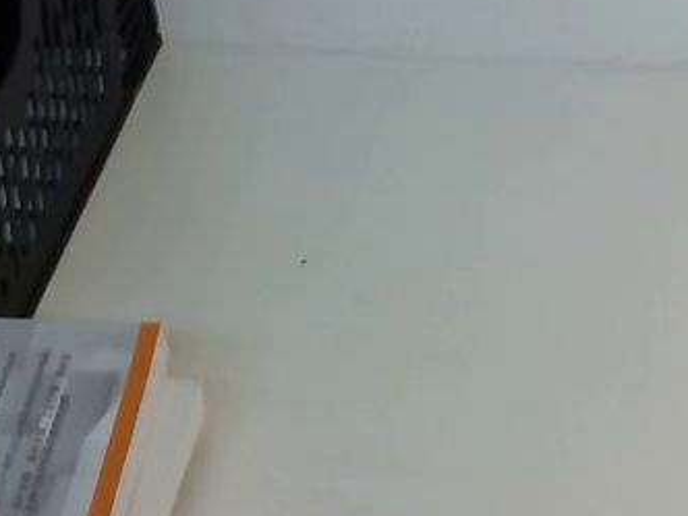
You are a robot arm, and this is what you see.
* **farther of pixel (x=380, y=1) and pixel (x=465, y=374):** Pixel (x=380, y=1)
* **the bare white table located at (x=481, y=355) depth value:** 20.9 inches
* **pixel (x=633, y=59) depth (from camera):** 25.7 inches
